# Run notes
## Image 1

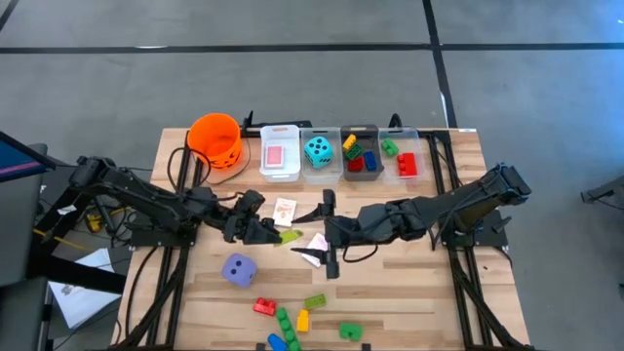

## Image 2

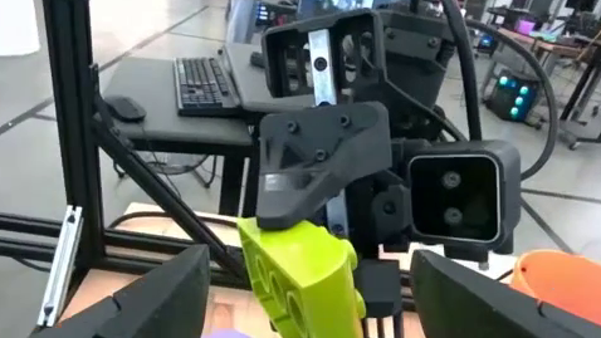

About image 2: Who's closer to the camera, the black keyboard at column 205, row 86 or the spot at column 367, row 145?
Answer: The spot at column 367, row 145.
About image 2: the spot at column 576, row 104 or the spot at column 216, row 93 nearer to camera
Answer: The spot at column 216, row 93.
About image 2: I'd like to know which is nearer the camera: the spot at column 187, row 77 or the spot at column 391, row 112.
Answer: The spot at column 391, row 112.
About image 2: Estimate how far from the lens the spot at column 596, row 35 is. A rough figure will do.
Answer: About 4.00 m.
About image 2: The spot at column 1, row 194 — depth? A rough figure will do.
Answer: About 2.02 m.
